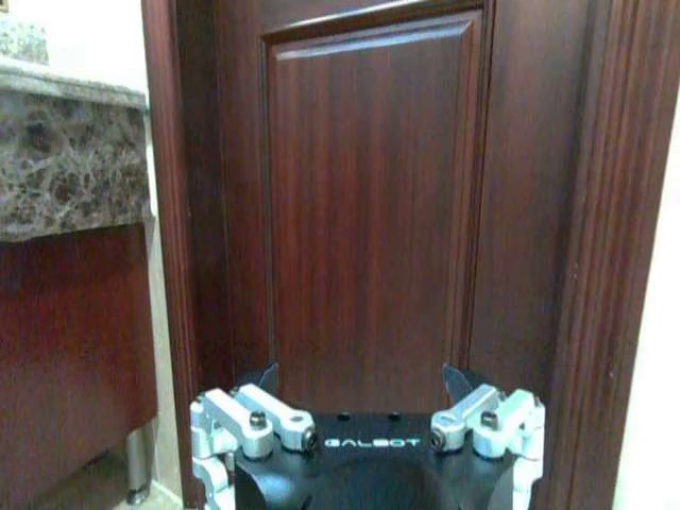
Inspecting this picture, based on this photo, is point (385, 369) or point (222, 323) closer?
point (385, 369)

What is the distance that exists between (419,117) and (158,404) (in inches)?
31.90

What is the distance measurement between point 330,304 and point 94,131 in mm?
521

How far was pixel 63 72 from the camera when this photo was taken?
58.8 centimetres

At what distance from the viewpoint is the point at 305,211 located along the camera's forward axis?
0.711 m

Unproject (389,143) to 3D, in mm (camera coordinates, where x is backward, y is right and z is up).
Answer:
(-608, 76, 158)

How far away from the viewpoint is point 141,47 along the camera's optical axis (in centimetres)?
70.1

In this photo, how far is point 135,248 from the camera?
0.783 meters

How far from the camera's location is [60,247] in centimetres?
65.5

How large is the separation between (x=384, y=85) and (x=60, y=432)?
821 mm

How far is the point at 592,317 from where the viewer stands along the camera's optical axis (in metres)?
0.395

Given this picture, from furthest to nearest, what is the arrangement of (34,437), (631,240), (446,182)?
(34,437), (446,182), (631,240)

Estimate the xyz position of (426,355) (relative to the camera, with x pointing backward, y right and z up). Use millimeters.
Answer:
(-636, 147, -126)

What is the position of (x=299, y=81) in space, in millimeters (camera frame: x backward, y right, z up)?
(-673, -92, 267)

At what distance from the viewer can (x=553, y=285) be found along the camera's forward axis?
0.508 m

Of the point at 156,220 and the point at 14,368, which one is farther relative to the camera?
the point at 156,220

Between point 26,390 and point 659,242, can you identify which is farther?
point 26,390

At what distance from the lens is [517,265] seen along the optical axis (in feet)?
1.764

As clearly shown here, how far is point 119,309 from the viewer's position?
2.542 ft

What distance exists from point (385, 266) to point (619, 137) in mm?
370

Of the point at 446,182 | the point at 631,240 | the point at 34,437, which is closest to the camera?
the point at 631,240

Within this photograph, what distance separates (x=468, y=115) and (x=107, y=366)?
2.732ft

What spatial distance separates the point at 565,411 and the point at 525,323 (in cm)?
13.6
